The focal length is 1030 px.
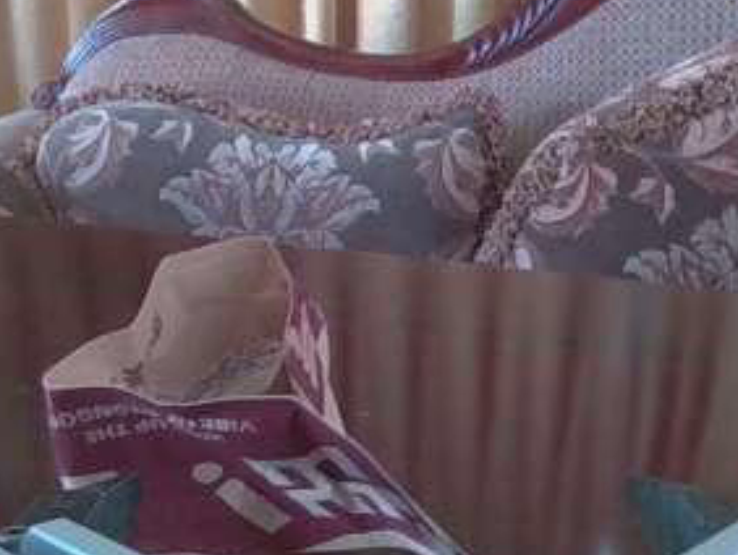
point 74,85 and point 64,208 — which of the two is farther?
point 74,85

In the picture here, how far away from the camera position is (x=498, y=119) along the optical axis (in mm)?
1447

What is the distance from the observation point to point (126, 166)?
4.851 feet

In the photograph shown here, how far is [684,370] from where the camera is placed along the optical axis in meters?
0.36

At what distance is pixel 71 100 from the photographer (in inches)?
61.21

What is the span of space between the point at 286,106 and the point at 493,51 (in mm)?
334

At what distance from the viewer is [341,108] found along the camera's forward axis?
156.0 centimetres

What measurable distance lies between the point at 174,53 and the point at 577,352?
4.597ft

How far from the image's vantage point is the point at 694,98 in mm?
1293

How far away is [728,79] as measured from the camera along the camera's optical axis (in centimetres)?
127.8

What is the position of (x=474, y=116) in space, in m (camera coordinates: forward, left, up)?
(1.444, -0.149, 0.227)

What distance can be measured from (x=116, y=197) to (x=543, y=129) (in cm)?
62.5

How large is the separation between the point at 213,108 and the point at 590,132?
21.73 inches

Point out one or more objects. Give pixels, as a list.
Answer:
- wrapper [221, 407]

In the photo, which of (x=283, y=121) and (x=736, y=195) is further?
(x=283, y=121)

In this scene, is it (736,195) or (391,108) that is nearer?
(736,195)

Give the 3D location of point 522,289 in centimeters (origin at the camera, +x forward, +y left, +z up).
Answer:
(43.4, -6.4, -0.5)

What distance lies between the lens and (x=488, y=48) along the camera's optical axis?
1.60 metres
